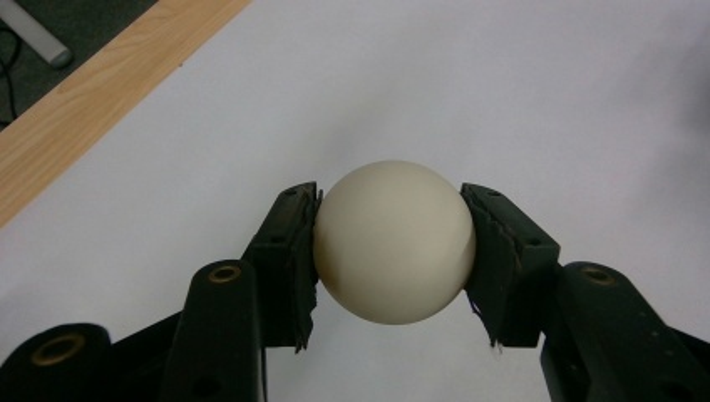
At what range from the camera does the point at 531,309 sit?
7.5cm

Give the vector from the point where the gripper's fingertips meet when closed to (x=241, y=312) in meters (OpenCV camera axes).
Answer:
(-0.028, 0.011, -0.053)

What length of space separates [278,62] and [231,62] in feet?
0.13

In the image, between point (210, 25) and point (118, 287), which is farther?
point (210, 25)

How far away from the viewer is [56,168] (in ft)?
0.99

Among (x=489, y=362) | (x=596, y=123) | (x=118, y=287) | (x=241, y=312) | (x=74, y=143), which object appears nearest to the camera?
(x=241, y=312)

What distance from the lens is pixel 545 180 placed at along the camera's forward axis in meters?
0.26

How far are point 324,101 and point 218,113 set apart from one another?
0.08 m

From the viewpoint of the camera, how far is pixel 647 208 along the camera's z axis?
0.806ft

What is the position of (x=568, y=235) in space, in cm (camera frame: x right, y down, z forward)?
(14.3, 2.3, 24.2)

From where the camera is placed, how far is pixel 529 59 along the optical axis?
28.9 centimetres

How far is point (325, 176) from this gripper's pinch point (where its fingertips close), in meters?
0.16

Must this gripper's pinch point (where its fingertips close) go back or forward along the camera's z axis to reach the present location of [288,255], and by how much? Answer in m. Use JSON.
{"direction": "back", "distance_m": 0.038}

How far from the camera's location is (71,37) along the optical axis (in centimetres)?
118.7

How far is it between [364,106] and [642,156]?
204mm

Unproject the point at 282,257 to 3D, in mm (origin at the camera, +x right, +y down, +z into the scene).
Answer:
(-15, 11, 74)

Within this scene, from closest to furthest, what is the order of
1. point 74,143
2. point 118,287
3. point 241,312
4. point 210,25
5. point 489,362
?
point 241,312 < point 489,362 < point 118,287 < point 74,143 < point 210,25

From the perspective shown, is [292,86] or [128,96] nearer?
[292,86]

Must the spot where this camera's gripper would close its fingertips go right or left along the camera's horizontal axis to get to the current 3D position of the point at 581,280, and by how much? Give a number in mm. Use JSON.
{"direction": "right", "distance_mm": 33}

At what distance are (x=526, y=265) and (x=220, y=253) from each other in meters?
0.22

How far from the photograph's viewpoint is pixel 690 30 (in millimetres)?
290

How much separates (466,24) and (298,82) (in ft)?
0.49

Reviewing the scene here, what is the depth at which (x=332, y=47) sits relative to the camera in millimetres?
302

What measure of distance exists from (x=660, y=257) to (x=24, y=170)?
1.593 ft

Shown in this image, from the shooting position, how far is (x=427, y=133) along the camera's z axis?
0.891 ft

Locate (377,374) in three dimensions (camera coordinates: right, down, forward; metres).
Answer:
(0.014, 0.105, 0.219)

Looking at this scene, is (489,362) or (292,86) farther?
(292,86)
